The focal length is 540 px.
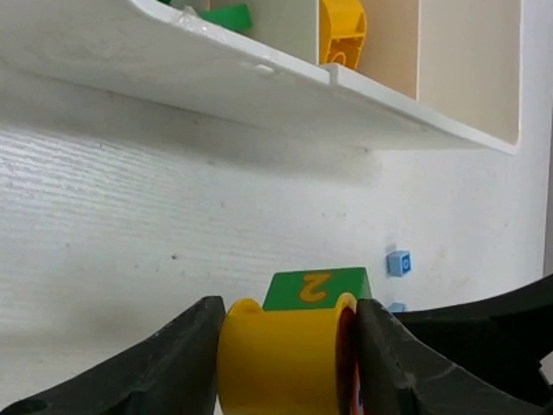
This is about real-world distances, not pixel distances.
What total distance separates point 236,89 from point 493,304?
0.406 ft

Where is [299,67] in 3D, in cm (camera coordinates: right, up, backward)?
(0.7, 4.1, -16.2)

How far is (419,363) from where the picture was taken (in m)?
0.091

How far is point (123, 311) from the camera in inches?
8.64

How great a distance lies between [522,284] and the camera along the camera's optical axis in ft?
2.091

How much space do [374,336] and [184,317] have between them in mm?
44

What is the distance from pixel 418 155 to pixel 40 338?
0.313 m

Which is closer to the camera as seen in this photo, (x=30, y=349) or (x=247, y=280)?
(x=30, y=349)

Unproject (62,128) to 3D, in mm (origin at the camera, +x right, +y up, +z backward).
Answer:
(-78, 28, -203)

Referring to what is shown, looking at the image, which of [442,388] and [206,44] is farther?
[206,44]

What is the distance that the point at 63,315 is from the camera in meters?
0.200

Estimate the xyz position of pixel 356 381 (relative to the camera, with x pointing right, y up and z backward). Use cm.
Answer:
(2.1, -4.6, -13.9)

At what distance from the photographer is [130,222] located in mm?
223

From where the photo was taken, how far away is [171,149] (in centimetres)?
24.0

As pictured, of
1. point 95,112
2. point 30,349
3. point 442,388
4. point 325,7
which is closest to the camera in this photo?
point 442,388

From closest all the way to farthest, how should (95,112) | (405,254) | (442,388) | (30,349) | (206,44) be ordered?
(442,388) < (206,44) < (30,349) < (95,112) < (405,254)

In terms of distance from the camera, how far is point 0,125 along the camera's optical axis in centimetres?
18.7

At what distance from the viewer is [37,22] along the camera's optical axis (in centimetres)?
15.6

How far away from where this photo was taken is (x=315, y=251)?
1.039 feet

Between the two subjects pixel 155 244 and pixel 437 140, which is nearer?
pixel 155 244

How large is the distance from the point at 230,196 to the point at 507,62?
19.2 cm

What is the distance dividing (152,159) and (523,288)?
160 mm

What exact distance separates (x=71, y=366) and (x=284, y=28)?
0.504ft
